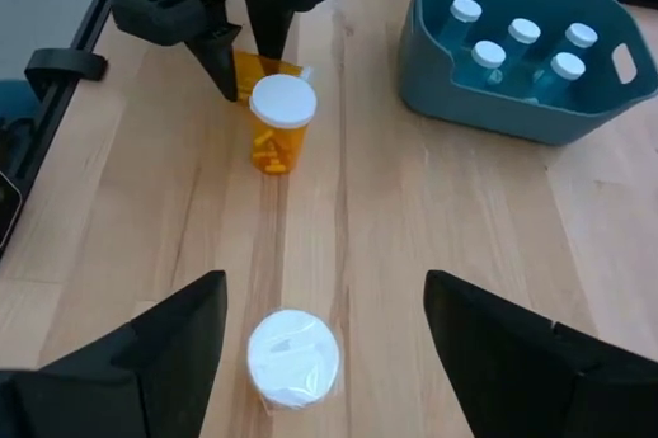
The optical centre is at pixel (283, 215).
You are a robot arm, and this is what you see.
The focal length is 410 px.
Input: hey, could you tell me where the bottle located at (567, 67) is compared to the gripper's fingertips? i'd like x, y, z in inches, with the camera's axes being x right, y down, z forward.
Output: (9.0, -5.6, 9.3)
